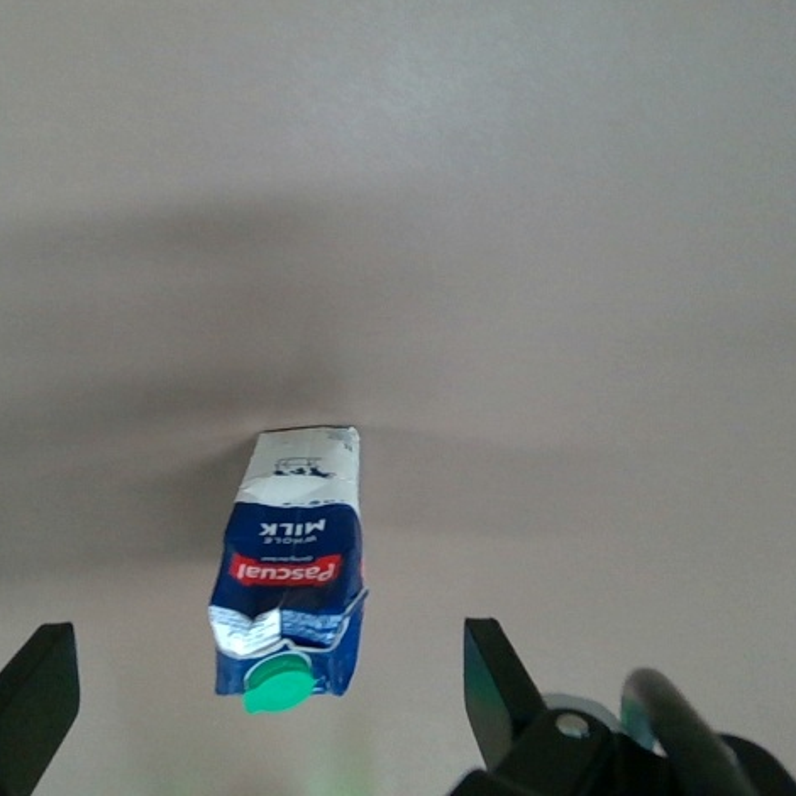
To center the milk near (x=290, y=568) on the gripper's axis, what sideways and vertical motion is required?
right by 1 millimetre, down by 49 millimetres
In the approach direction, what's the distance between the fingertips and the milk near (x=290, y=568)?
about 165 millimetres
